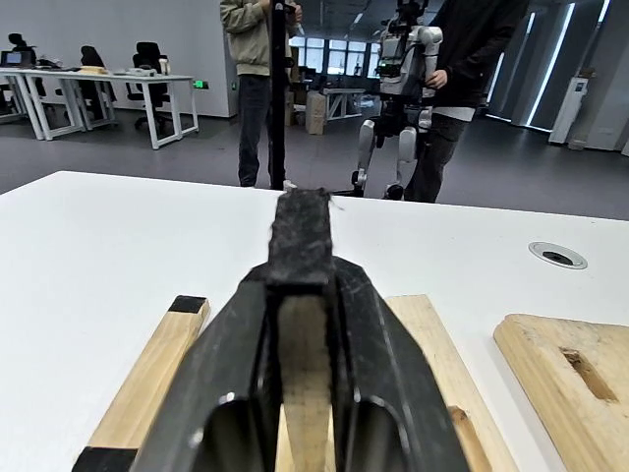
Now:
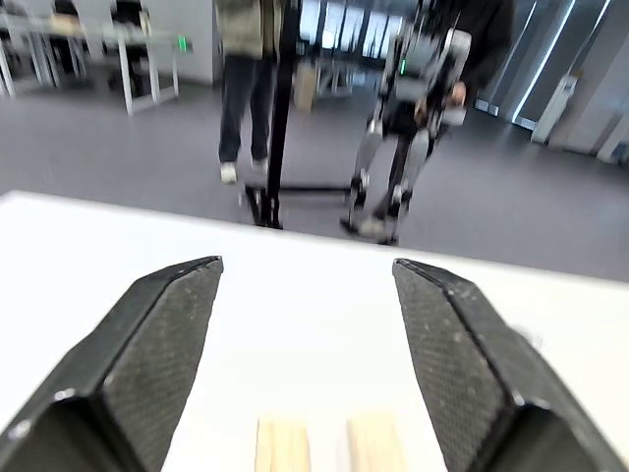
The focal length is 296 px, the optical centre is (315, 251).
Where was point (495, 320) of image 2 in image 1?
on the gripper
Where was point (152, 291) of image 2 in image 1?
on the gripper
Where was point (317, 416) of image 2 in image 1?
hidden
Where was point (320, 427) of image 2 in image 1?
hidden
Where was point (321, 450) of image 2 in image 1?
hidden
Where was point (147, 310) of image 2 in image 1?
on the gripper
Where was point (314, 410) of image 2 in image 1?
hidden
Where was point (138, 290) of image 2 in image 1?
on the gripper
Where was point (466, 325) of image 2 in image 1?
on the gripper
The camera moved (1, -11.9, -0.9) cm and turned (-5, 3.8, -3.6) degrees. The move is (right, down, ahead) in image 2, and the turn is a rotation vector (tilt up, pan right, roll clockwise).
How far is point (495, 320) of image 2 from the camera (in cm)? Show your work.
In image 1: it moves with the camera, so can't triangulate
Estimated depth: about 6.1 cm
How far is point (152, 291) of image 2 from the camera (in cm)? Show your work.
In image 1: it moves with the camera, so can't triangulate
Estimated depth: about 6.7 cm
